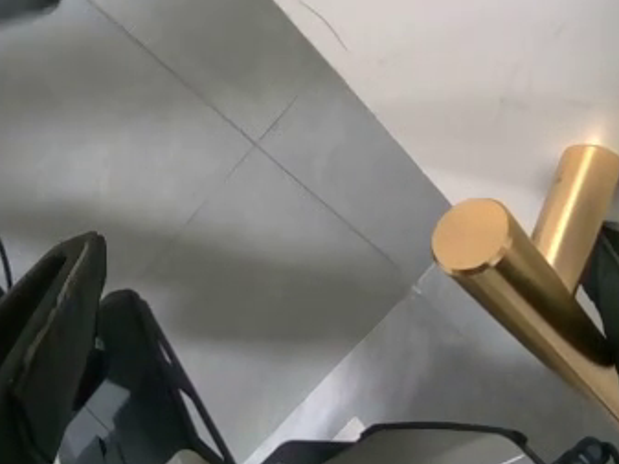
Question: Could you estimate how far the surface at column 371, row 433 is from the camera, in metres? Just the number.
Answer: 0.761

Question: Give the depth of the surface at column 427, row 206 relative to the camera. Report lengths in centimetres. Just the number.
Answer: 78.1

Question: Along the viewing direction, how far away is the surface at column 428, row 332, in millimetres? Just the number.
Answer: 858

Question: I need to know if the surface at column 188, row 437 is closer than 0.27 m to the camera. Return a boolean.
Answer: false

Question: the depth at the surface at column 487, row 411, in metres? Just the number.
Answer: 0.771

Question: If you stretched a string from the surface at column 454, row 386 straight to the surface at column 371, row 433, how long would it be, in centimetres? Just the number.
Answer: 13.4

